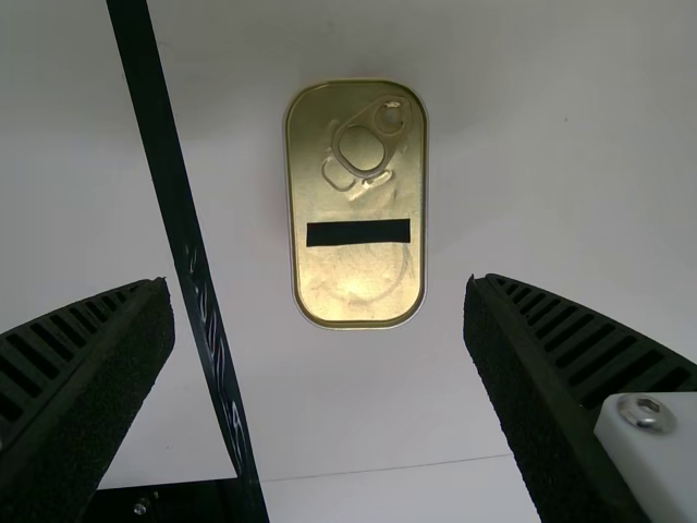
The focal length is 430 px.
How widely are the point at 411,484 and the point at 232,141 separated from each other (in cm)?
22.9

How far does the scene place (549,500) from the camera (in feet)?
0.225

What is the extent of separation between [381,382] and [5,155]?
233 millimetres

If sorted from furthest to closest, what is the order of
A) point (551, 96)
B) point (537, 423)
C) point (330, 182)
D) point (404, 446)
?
point (404, 446) > point (551, 96) > point (330, 182) > point (537, 423)

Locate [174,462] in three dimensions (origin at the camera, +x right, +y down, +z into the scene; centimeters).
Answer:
(-10.9, 12.6, 26.4)

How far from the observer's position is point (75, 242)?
0.228m

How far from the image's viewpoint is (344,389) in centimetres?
25.0

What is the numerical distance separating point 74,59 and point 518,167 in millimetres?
224

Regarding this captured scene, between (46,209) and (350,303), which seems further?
(46,209)

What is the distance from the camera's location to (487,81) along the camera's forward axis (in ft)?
0.673

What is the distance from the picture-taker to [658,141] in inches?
8.33

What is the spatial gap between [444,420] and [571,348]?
0.191 metres

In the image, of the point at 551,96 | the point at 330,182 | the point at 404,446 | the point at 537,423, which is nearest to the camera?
the point at 537,423

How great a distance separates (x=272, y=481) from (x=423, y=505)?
97mm

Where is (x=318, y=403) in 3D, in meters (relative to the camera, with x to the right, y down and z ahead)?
(-0.018, 0.084, 0.252)

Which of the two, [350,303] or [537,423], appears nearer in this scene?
[537,423]

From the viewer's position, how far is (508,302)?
100 mm

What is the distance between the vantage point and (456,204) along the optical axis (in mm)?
221

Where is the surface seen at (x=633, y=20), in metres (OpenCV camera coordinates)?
(0.133, -0.112, 0.198)

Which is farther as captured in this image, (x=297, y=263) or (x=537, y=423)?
(x=297, y=263)

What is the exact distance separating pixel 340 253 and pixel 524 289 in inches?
3.54

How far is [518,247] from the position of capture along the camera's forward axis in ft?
0.743

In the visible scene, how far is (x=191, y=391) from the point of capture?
25.1 cm
